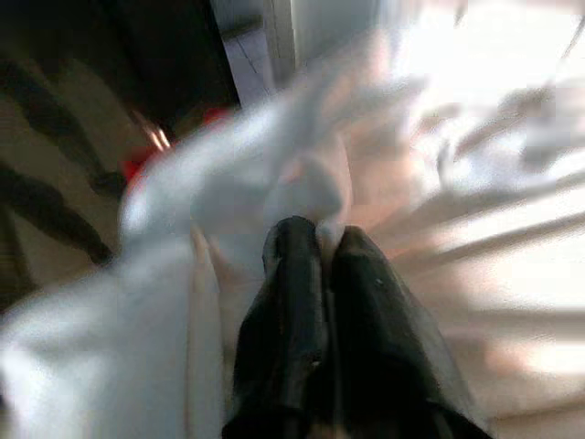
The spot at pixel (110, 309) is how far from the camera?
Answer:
about 94 mm
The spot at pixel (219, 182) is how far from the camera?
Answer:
about 125 mm
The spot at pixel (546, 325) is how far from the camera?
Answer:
about 75 mm
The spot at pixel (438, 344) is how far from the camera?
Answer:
about 62 mm
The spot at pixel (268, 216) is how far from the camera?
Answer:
about 111 mm
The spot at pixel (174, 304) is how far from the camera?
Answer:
about 91 mm
